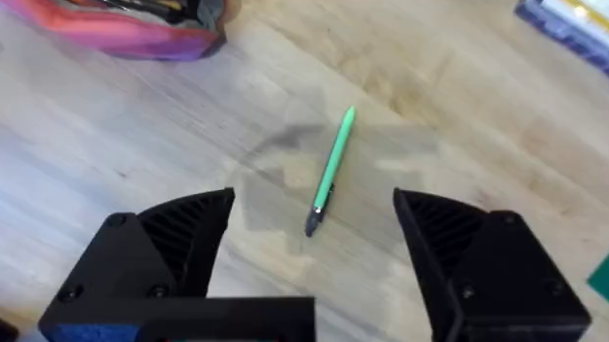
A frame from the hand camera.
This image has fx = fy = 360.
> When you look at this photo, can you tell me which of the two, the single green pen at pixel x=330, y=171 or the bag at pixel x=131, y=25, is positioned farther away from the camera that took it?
the single green pen
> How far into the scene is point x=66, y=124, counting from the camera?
roughly 365 millimetres
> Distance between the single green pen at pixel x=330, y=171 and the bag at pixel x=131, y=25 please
roughly 225 millimetres
